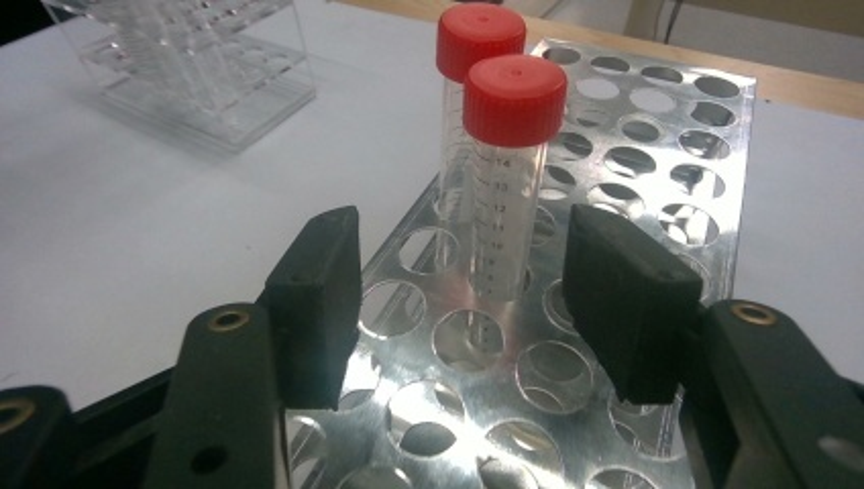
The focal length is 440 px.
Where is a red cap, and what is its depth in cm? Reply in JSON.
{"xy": [481, 27], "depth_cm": 10.0}
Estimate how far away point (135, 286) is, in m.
0.223
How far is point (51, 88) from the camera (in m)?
0.350
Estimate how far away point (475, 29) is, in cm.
10.0
